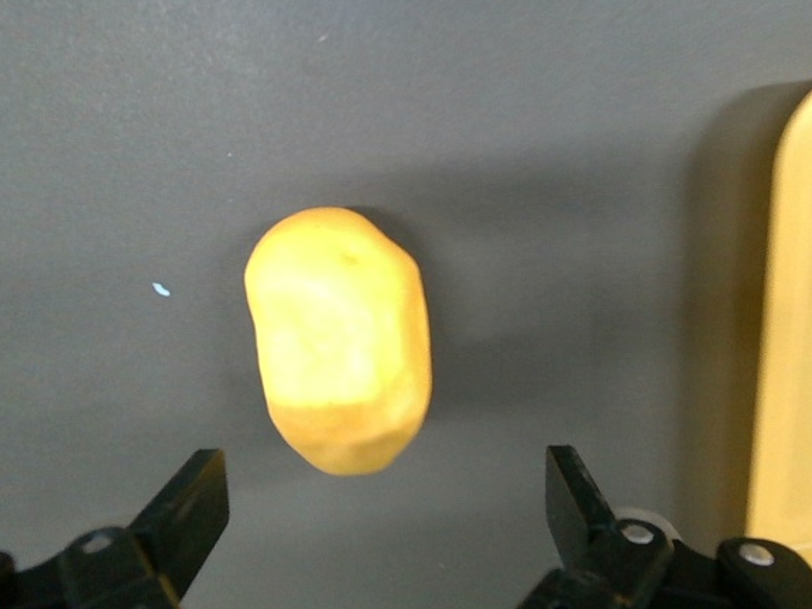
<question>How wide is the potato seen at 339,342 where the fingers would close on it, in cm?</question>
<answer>A grasp on the potato seen at 339,342 requires a jaw opening of about 5.9 cm.</answer>
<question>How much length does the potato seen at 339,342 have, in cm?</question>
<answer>The object referred to as the potato seen at 339,342 is roughly 9.2 cm long.</answer>
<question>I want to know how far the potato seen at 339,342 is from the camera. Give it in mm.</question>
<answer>The depth of the potato seen at 339,342 is 173 mm.</answer>
